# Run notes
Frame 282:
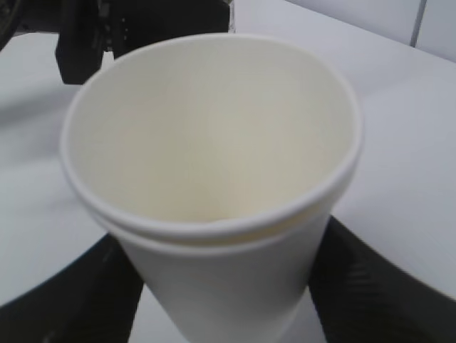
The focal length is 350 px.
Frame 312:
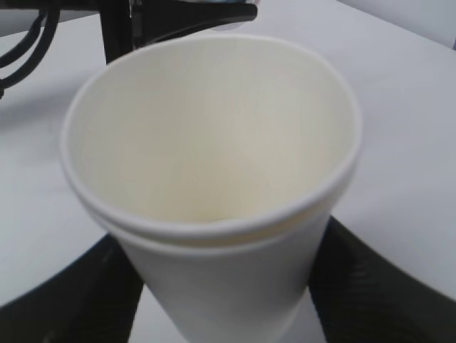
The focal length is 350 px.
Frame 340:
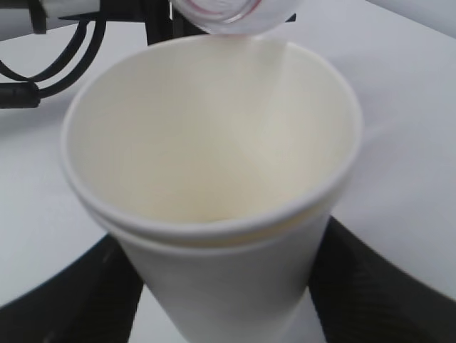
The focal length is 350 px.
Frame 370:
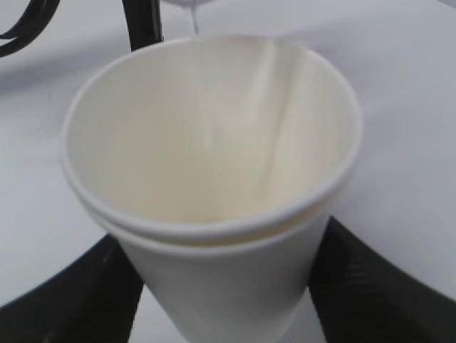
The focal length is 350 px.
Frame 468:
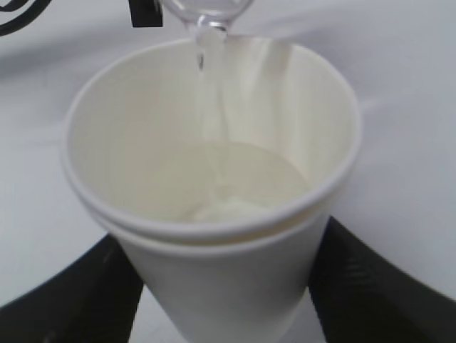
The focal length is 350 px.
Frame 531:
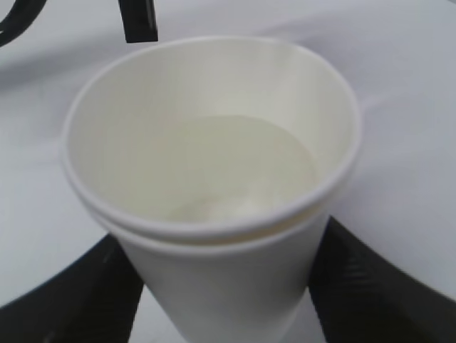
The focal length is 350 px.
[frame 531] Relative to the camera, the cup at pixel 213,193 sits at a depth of 15 cm.
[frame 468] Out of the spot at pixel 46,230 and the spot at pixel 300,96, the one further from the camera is the spot at pixel 46,230.
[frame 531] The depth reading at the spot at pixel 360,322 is 8 cm.
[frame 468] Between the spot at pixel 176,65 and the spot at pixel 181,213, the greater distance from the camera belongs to the spot at pixel 181,213.
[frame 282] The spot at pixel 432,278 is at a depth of 19 cm.
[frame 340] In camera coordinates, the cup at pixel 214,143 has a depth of 14 cm.
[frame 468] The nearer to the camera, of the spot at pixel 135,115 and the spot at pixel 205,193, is the spot at pixel 135,115.
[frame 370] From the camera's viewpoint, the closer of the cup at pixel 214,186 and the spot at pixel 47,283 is the spot at pixel 47,283.
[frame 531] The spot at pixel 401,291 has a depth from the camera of 7 cm.
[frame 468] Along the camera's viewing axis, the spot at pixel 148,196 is 13 cm out.
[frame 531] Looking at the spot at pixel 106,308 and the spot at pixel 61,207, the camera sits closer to the spot at pixel 106,308.
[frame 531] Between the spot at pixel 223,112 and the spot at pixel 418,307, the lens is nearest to the spot at pixel 418,307.
